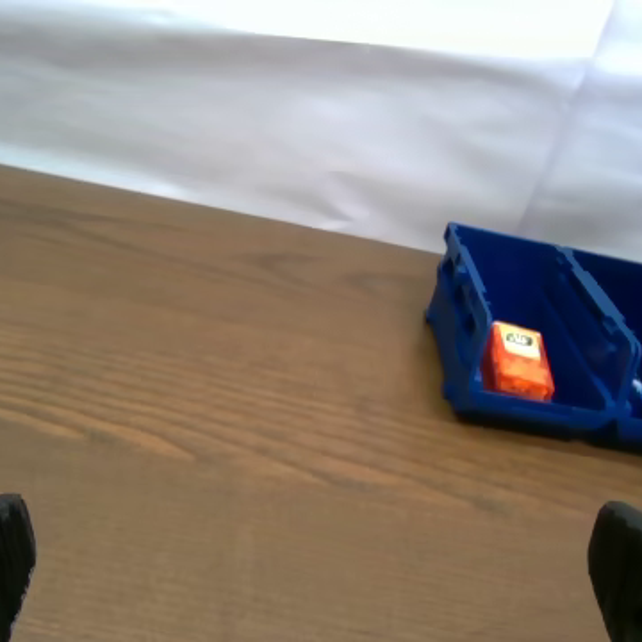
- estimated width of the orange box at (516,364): 4.4 cm.
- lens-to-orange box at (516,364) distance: 37.9 cm.
